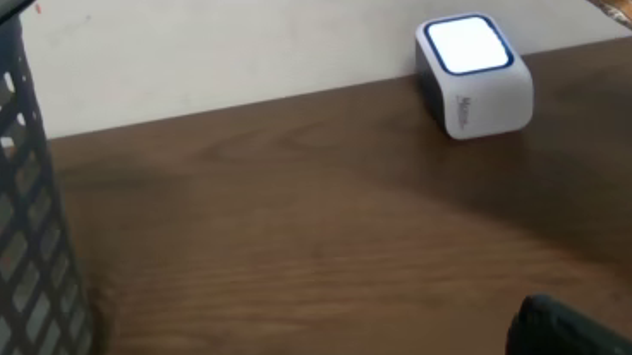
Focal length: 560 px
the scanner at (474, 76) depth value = 56.2 centimeters
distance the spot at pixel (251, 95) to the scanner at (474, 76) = 26.5 centimeters
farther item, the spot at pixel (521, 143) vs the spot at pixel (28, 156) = The spot at pixel (521, 143)
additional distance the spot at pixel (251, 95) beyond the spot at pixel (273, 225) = 17.9 centimeters
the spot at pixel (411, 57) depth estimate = 69.7 centimeters
